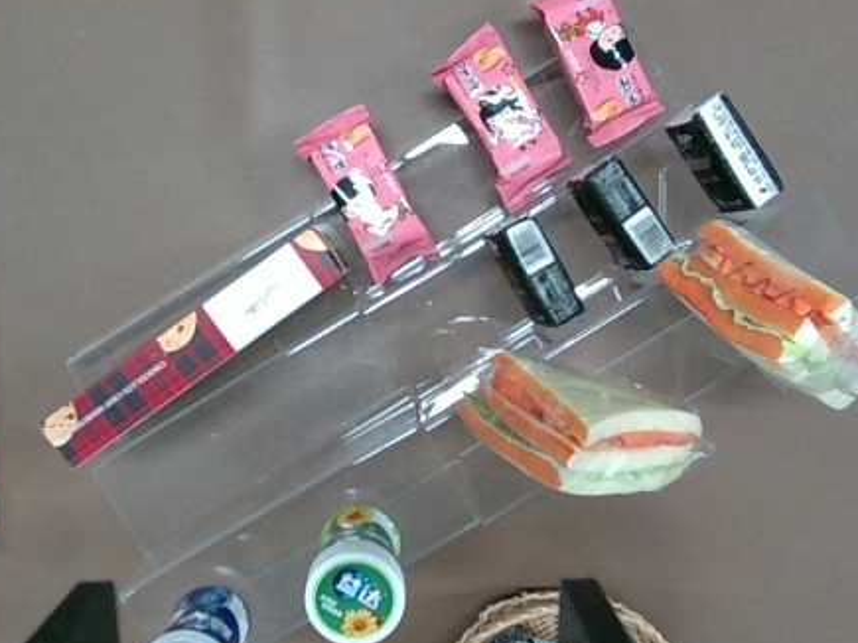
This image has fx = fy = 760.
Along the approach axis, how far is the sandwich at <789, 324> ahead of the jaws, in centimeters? 22.5 centimeters
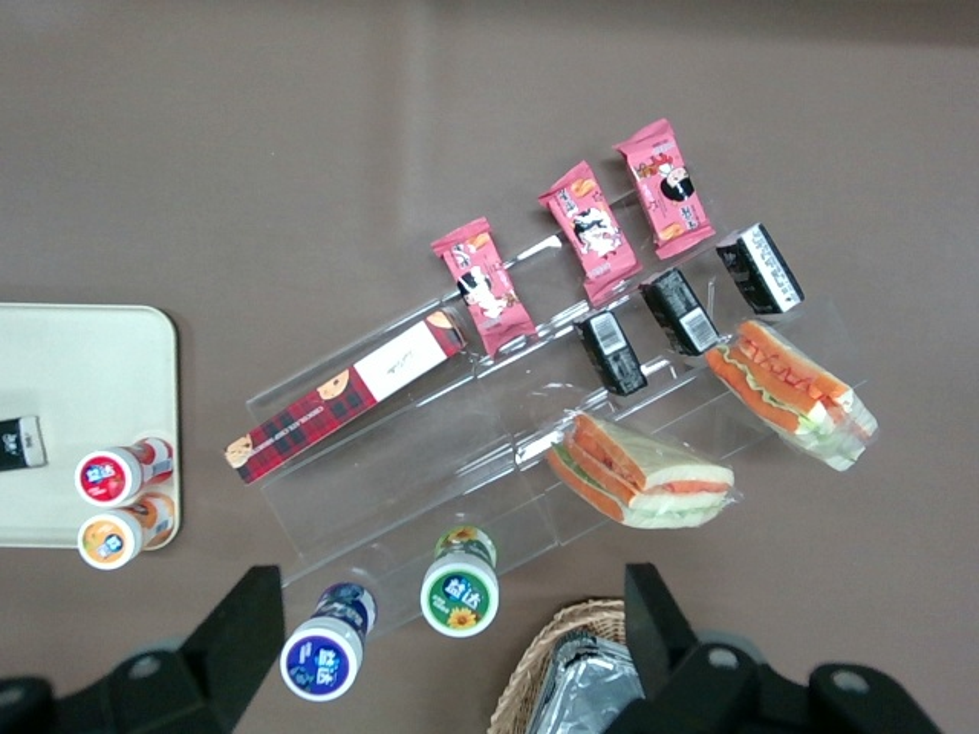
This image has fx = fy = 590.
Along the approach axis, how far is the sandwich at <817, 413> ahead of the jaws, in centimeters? 22.1 centimeters
